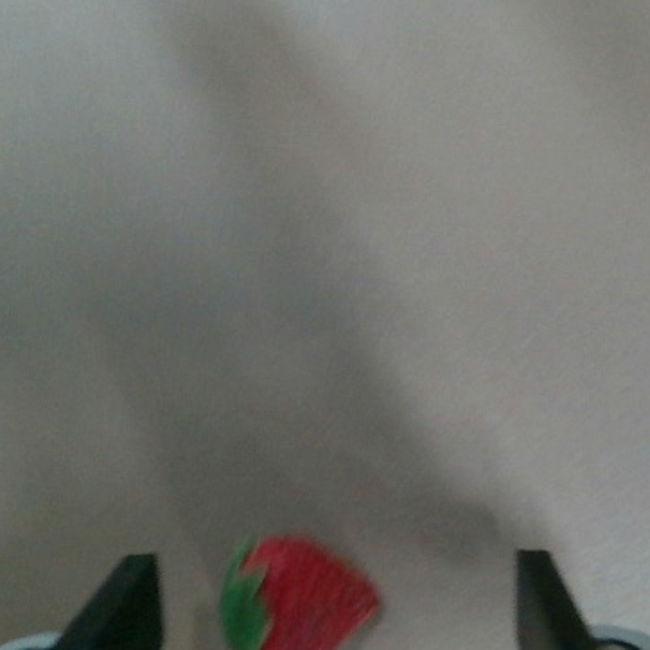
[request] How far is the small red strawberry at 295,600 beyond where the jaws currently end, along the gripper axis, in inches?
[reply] 0.4 in
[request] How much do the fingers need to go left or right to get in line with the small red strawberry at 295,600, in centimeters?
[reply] left: 1.2 cm
